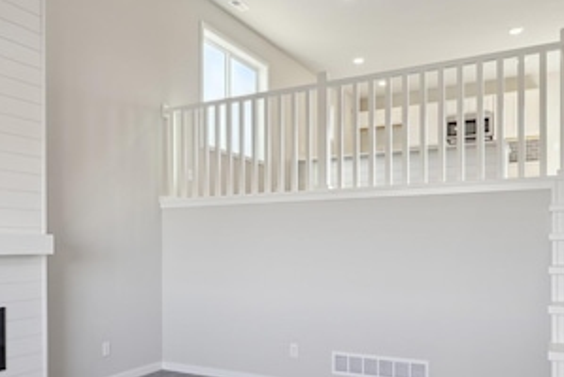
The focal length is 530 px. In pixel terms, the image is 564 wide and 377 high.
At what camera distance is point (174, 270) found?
15.9ft

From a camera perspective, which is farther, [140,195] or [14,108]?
[140,195]

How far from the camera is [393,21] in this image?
6471 mm

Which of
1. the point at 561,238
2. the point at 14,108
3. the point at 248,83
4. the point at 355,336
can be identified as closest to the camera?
the point at 561,238

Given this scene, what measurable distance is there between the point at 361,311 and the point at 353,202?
85cm

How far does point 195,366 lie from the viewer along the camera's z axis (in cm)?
462

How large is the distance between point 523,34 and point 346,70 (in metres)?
2.51

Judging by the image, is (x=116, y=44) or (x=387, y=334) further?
(x=116, y=44)

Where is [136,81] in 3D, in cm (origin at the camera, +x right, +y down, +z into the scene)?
(-131, -92, 482)

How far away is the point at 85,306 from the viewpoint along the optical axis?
405 cm

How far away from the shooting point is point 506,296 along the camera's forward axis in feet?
11.8

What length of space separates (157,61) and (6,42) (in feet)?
5.89

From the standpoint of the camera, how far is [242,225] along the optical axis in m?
4.58

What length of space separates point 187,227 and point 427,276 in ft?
7.20

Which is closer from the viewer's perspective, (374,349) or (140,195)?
(374,349)

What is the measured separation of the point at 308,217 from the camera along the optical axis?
431 cm

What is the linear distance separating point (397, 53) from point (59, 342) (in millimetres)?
5794

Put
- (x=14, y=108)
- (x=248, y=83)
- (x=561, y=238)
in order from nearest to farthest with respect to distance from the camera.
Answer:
(x=561, y=238), (x=14, y=108), (x=248, y=83)

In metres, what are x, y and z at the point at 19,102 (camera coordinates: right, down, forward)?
(-1.70, -0.54, 3.43)

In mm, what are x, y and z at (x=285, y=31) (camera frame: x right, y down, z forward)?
(30, -1893, 6785)

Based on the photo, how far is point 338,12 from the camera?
20.4 feet

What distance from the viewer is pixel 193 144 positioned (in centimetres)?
499

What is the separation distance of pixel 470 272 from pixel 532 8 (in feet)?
12.5
